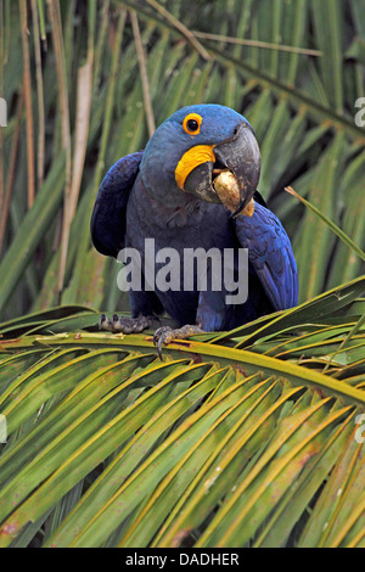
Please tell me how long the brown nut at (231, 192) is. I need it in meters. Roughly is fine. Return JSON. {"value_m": 0.06}
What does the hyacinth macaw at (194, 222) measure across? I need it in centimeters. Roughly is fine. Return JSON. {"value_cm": 29}
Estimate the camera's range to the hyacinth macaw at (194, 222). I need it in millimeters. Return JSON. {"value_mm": 1359}
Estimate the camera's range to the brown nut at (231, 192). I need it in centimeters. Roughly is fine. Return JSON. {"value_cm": 125}
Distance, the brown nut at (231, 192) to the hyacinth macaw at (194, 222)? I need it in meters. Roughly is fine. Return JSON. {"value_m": 0.12}
